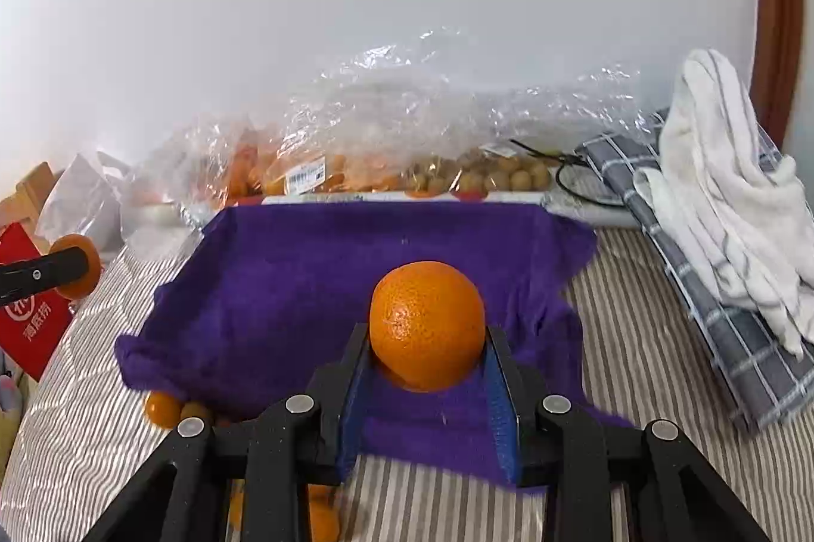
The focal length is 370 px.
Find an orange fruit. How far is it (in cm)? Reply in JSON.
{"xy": [425, 323], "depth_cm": 10.0}
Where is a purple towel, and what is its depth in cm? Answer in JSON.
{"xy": [266, 302], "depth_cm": 30.1}
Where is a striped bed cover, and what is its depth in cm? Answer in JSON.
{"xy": [428, 538], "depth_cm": 15.6}
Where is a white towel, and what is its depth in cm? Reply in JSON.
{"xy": [743, 224], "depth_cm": 19.6}
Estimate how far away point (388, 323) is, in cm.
10.2
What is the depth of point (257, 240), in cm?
35.7
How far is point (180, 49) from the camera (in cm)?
40.1
